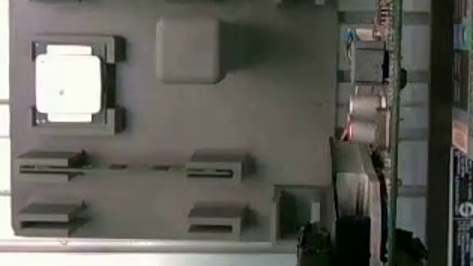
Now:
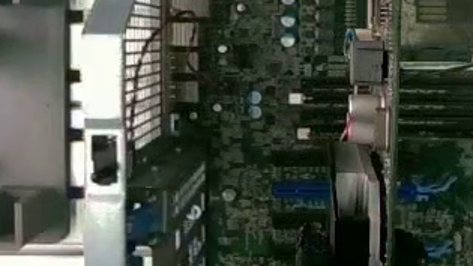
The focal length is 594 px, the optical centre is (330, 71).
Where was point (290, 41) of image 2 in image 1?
out of view
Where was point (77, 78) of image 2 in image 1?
[344, 79]
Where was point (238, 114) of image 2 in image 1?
out of view
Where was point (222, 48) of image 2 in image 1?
out of view
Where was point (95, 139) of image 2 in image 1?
out of view
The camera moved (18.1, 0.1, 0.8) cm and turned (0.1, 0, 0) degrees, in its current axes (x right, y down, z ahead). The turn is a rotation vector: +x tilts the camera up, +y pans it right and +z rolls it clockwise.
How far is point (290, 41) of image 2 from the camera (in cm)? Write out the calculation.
In image 1: out of view, so can't triangulate
Depth by eye: about 37.0 cm
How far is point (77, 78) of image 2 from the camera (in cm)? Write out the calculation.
In image 1: (344, 79)
Lens distortion: small
With the camera's turn undone = (344, 79) rotated by (-0.1, 0, 0) degrees = (344, 80)
Disparity in x = 344 - 77 = 267 px
Pixels from centre = 344 - 330 = 14 px
Depth = (focal length * move right - pixels from centre * move ahead) / disparity = (594 * 18.1 - 14 * 0.8) / 267 = (10751.4 - 11.2) / 267 = 10740.2 / 267 = 40.2 cm
